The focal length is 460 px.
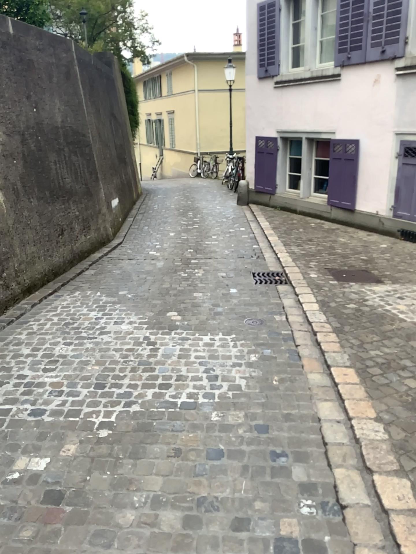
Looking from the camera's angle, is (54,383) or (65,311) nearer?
(54,383)

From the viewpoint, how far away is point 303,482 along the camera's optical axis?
2.09 meters

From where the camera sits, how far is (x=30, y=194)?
4.66m

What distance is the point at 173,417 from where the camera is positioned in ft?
8.41

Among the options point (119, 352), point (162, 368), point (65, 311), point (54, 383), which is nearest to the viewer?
point (54, 383)

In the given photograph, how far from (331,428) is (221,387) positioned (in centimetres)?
73

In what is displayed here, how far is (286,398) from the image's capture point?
109 inches

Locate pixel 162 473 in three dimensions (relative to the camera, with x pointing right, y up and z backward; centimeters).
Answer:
(-21, -95, -214)

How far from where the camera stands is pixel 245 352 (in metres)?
3.35

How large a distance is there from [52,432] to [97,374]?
2.07ft

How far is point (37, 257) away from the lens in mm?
4715

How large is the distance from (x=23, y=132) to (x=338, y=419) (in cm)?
400

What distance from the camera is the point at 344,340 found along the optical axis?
347 centimetres

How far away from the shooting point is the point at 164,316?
13.1 feet

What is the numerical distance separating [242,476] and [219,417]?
0.47 metres

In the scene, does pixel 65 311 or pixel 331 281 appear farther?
pixel 331 281

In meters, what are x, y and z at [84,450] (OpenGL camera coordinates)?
(-0.61, -0.90, -2.29)

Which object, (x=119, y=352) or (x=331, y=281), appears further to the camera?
(x=331, y=281)

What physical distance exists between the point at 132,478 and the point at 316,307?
2496mm

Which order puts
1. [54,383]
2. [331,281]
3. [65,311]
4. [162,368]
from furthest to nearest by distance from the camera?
[331,281], [65,311], [162,368], [54,383]

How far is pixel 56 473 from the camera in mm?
2127

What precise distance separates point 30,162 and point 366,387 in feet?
12.6

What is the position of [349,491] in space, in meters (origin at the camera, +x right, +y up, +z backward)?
(0.63, -0.98, -2.04)
